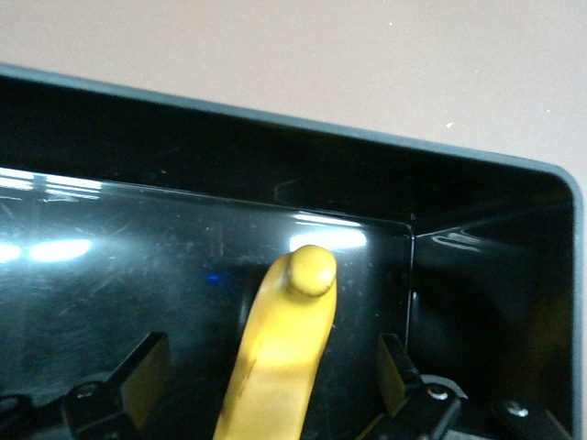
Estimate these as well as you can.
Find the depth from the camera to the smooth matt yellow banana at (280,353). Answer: 15.1 cm.
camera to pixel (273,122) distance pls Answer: 11.0 cm.
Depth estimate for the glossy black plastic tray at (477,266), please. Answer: 17.0 cm.
